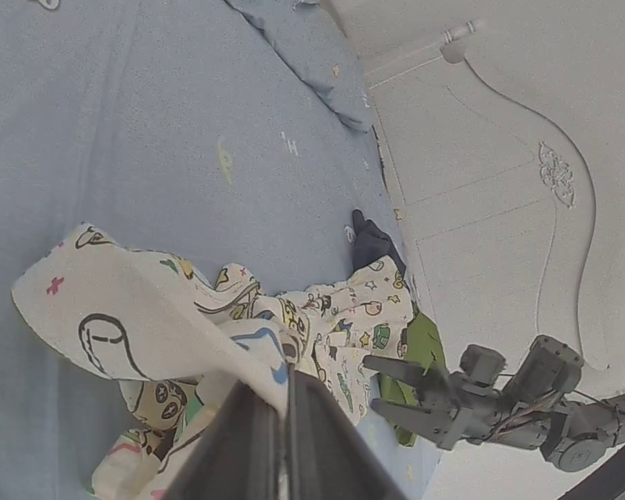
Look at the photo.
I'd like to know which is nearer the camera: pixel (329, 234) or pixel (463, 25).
pixel (329, 234)
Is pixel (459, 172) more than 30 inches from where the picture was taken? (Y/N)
Y
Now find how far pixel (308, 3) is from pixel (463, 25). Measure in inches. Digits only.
35.9
